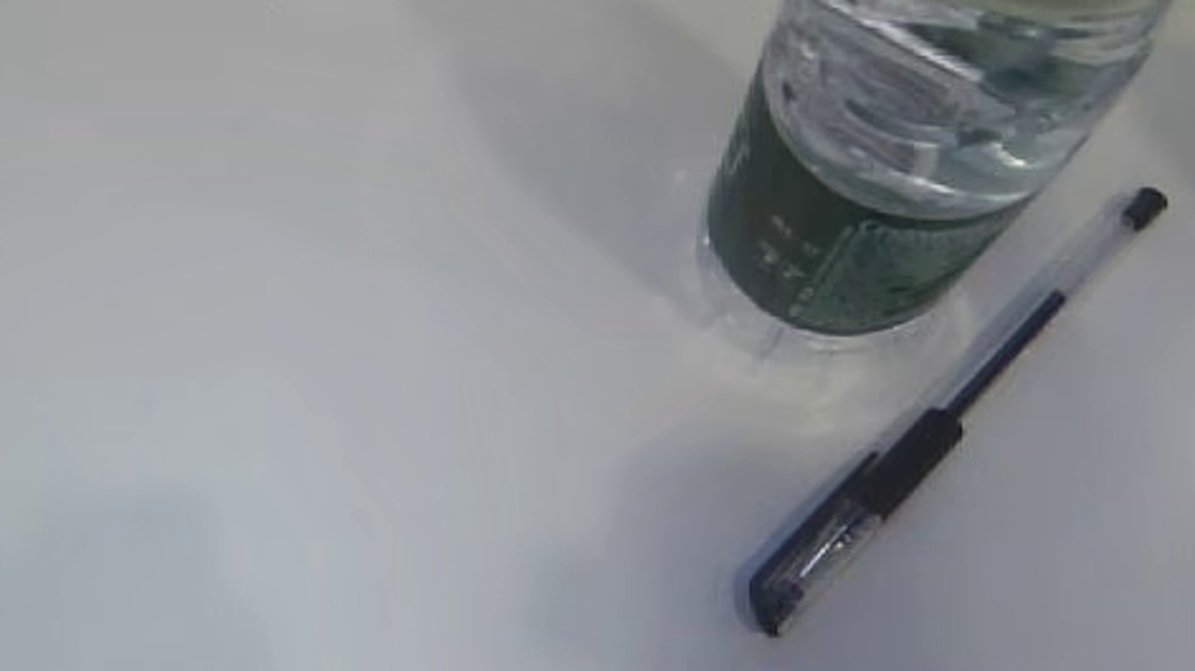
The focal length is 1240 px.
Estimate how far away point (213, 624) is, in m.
0.293
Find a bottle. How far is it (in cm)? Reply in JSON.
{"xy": [935, 120], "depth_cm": 20.7}
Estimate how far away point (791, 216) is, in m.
0.247
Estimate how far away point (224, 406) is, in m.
0.309
